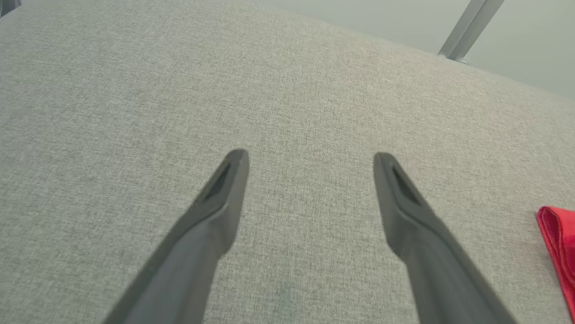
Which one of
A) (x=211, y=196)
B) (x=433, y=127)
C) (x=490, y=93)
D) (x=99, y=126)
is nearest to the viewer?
(x=211, y=196)

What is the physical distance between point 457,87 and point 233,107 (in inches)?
9.54

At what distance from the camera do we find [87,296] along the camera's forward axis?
144 mm

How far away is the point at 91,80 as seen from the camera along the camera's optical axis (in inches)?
8.76

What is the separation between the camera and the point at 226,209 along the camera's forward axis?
8.6 centimetres

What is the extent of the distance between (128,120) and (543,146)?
0.356m

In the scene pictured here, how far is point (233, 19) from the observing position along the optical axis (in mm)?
314

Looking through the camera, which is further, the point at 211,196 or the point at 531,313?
the point at 531,313

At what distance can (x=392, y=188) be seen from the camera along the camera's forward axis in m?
0.092

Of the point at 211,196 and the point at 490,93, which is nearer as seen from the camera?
the point at 211,196

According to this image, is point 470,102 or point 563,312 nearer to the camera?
point 563,312

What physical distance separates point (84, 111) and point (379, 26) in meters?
0.573

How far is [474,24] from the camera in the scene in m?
0.589

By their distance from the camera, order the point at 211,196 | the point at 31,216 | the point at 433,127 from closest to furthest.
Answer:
the point at 211,196 → the point at 31,216 → the point at 433,127

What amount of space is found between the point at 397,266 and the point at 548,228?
0.422ft

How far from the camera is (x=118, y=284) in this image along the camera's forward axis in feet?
0.489

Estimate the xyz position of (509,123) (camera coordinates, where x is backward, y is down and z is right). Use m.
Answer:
(-0.297, -0.037, 0.219)

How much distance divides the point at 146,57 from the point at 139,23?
0.053m

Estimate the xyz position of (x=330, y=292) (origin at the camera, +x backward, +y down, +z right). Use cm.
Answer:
(-16.6, 6.7, 2.2)

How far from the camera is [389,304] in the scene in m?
0.169

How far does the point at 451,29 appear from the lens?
60.6 cm

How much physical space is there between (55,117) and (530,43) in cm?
79.6

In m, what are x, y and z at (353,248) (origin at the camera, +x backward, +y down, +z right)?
(-0.183, 0.050, 0.038)
